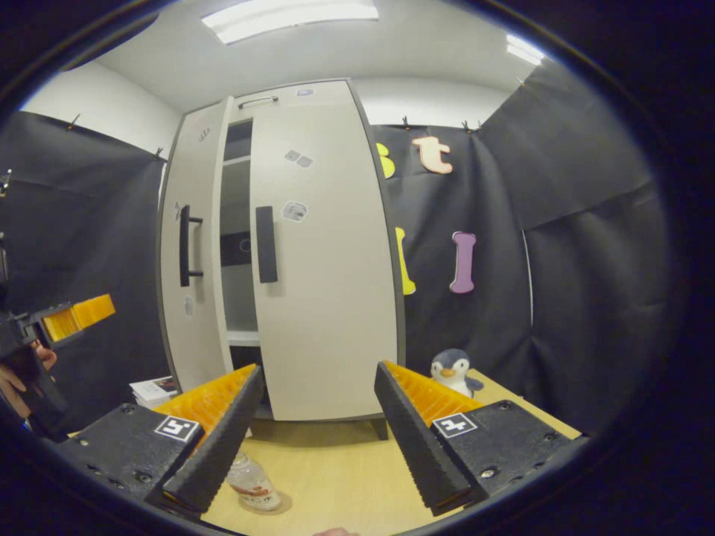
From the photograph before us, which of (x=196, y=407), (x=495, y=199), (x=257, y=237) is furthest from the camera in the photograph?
(x=495, y=199)

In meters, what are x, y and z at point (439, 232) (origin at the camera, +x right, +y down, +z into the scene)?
(0.360, -0.171, 0.981)

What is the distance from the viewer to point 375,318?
423 mm

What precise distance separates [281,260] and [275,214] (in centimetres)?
10.5

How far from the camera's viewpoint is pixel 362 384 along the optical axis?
411 mm

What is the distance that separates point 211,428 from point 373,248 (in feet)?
1.307

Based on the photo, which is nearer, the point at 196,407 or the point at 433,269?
the point at 196,407

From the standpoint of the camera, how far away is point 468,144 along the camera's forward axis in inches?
38.77

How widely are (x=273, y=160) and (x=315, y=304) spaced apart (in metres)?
0.352

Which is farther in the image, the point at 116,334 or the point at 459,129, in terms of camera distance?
the point at 459,129

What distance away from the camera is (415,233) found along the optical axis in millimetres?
977

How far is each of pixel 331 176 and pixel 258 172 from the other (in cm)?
15.6

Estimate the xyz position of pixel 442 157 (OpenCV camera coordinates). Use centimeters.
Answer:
(43.3, -59.4, 99.1)

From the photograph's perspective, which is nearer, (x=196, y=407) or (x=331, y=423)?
(x=196, y=407)

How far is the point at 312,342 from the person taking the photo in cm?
41.0

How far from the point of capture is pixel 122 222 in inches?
27.18

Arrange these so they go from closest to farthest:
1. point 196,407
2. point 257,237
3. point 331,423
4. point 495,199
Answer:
point 196,407, point 257,237, point 331,423, point 495,199

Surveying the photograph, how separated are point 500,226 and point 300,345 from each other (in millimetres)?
1030

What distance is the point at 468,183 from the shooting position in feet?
3.173

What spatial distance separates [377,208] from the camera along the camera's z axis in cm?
44.2

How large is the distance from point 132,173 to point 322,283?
1.248 meters

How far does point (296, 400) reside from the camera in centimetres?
39.6

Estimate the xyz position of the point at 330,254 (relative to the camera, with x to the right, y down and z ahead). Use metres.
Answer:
(-0.048, -0.027, 0.425)
